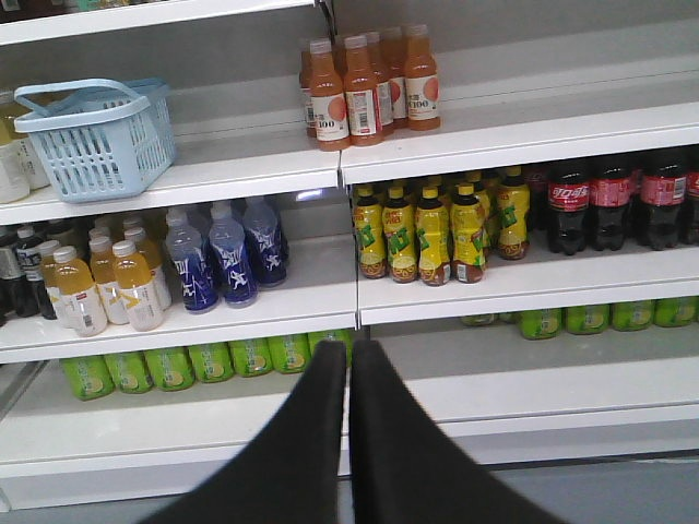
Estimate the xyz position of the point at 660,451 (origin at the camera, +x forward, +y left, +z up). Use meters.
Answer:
(1.150, -0.659, -0.436)

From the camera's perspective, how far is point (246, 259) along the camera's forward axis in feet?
3.70

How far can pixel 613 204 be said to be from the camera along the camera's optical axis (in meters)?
1.10

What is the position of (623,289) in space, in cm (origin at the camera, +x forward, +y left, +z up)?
(91.3, -46.1, -7.6)

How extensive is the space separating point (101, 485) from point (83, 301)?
0.44 meters

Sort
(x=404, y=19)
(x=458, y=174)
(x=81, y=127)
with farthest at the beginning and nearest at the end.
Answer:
(x=404, y=19)
(x=458, y=174)
(x=81, y=127)

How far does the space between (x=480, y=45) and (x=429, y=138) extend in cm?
29.8

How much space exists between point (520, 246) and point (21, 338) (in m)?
1.07

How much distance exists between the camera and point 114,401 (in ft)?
4.31

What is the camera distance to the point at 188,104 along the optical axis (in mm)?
1254

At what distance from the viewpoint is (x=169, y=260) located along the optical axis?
1229mm

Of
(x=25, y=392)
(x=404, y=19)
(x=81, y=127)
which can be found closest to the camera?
(x=81, y=127)

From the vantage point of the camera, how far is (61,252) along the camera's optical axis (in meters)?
1.06

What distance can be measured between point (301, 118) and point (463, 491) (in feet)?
4.07

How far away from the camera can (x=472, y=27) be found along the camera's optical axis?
116.9 cm

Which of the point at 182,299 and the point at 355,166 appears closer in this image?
the point at 355,166

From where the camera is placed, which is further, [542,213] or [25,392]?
[25,392]

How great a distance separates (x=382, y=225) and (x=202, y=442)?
600 millimetres

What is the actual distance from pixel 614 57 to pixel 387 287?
70.2 cm

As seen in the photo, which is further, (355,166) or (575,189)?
(575,189)

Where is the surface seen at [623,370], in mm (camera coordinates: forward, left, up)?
(1048, -528, -242)

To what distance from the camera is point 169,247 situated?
1.09 metres

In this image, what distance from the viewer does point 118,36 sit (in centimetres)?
119.1
